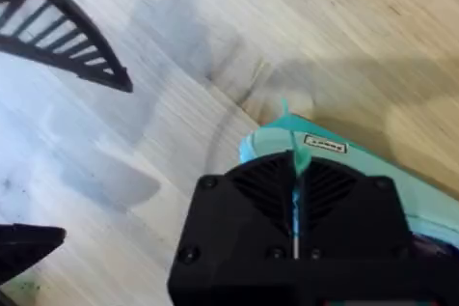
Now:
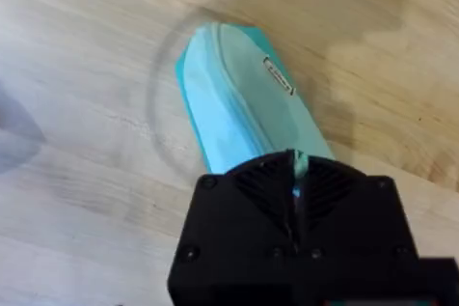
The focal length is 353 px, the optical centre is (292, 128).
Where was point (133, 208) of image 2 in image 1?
hidden
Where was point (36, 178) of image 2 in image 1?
hidden
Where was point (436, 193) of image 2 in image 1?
out of view
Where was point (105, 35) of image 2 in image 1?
[390, 85]
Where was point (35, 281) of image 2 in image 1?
hidden
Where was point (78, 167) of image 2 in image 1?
hidden
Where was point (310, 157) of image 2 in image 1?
on the gripper
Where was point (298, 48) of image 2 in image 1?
out of view
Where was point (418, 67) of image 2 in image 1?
out of view
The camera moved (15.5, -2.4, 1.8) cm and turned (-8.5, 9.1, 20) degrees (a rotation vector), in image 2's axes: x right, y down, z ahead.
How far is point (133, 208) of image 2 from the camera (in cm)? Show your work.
Same point in image 1: hidden, so can't triangulate
Depth by eye: about 30.8 cm
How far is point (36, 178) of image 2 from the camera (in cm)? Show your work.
Same point in image 1: hidden, so can't triangulate
Depth by eye: about 29.0 cm
